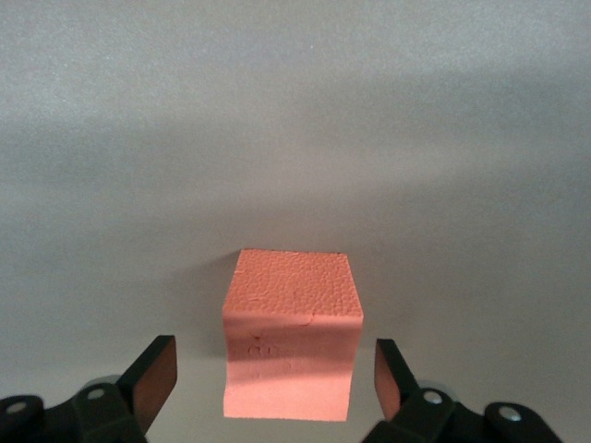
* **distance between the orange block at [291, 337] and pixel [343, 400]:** 4.2 cm
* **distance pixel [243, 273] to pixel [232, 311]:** 3.0 cm
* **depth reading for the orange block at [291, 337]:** 14.9 cm
